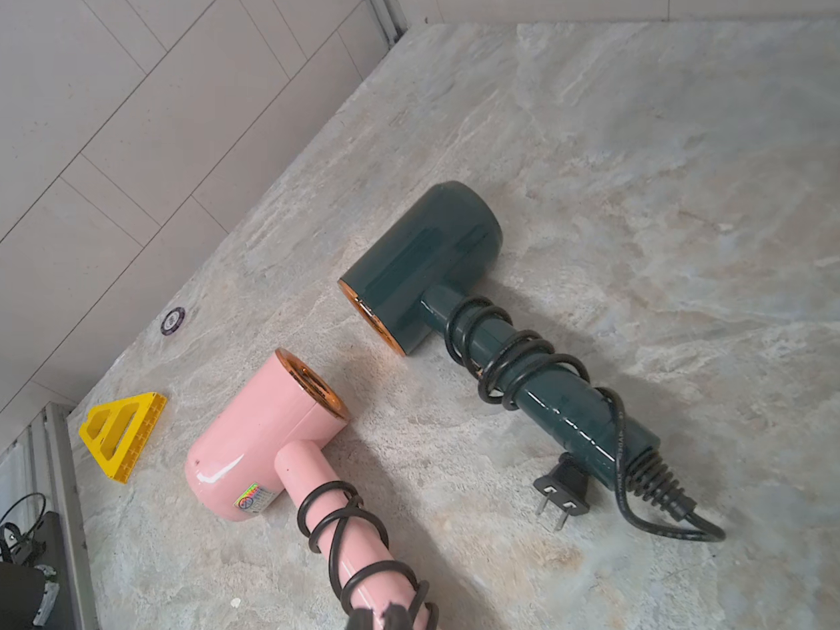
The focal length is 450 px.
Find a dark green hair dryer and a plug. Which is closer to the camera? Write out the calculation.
Dark green hair dryer: pixel (407, 285), depth ≈ 32.3 cm
Plug: pixel (563, 488), depth ≈ 24.4 cm
Comparison: 24.4 < 32.3
Closer: plug
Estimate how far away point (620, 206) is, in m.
0.334
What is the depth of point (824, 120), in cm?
28.7
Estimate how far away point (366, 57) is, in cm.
70.7
